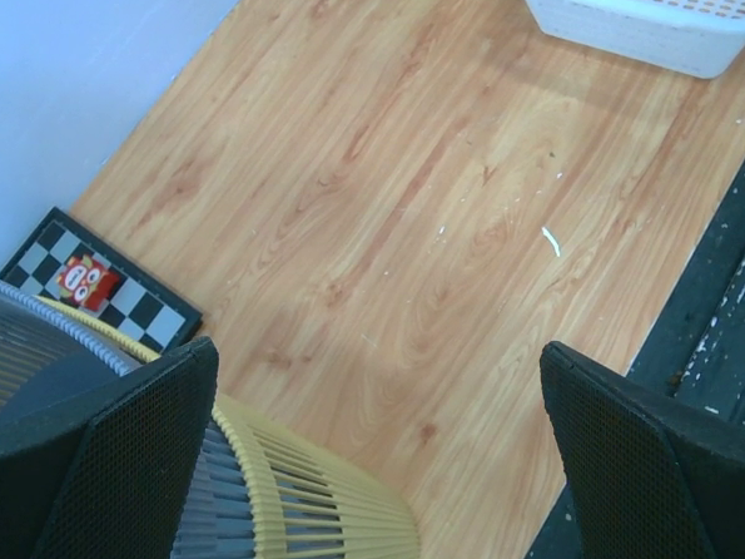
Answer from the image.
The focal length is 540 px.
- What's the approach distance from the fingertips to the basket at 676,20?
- about 36.1 centimetres
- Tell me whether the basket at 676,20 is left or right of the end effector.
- right
